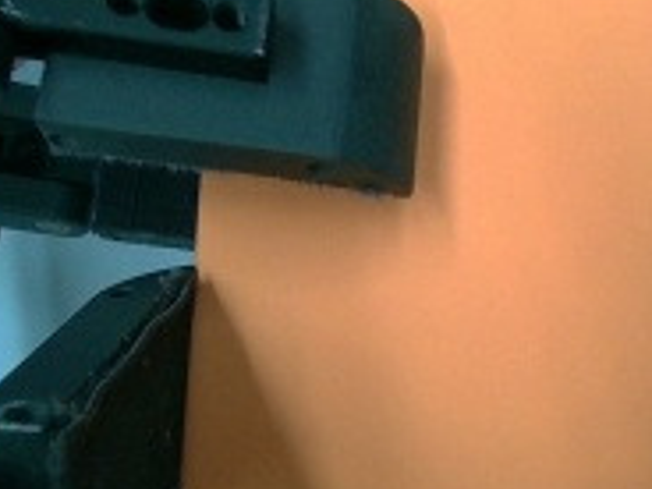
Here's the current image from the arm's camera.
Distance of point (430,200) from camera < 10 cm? Yep
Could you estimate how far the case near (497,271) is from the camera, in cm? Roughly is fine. 8 cm
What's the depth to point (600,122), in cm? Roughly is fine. 8 cm
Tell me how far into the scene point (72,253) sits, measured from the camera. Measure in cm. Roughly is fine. 19 cm
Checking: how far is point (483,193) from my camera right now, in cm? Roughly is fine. 8 cm
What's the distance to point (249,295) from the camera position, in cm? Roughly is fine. 9 cm
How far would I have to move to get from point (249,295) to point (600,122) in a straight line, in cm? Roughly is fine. 4 cm
